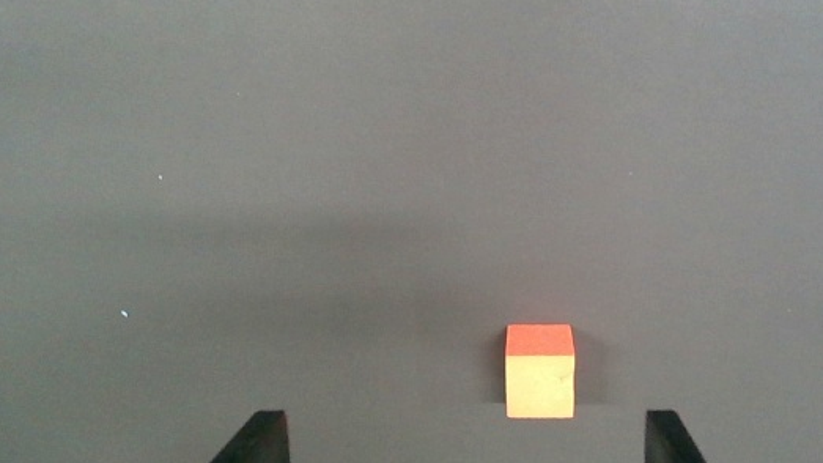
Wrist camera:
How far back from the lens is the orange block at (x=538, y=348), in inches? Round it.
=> Approximately 21 inches.
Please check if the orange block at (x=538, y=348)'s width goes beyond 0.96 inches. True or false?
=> true
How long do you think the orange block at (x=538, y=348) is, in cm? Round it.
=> About 8 centimeters, I think.
